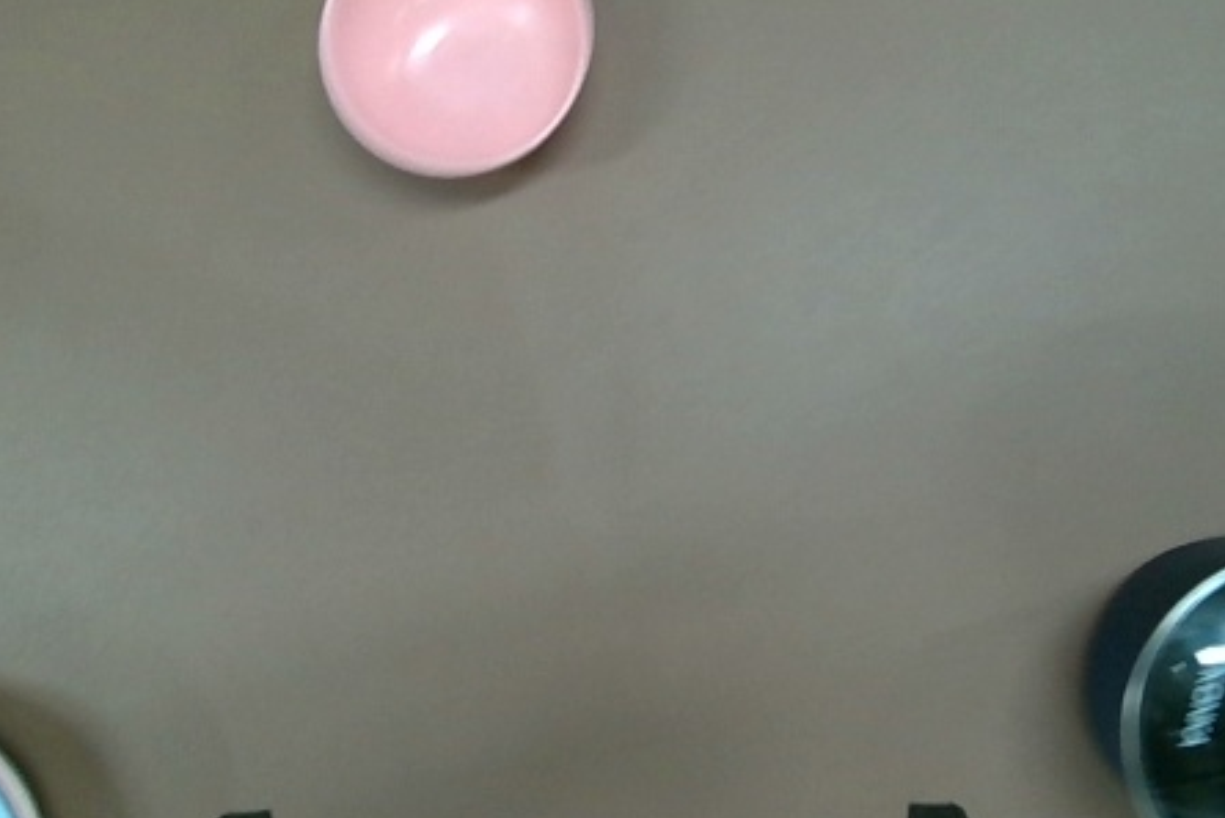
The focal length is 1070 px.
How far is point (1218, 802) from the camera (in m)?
0.465
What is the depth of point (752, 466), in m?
0.585
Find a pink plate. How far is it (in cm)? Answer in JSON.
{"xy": [458, 6], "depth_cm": 56.2}
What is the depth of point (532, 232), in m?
0.587
